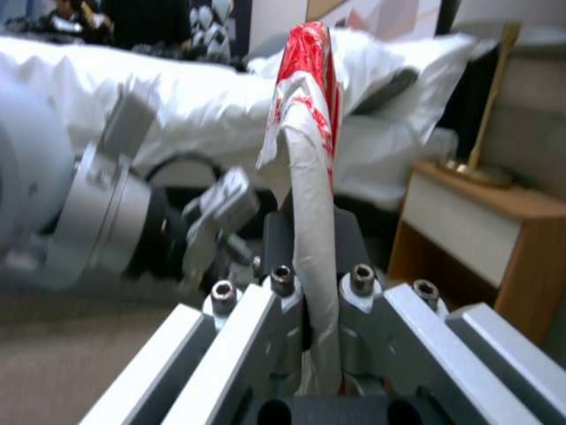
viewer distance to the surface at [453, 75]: 42in
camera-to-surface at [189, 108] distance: 27in
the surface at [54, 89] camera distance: 26in
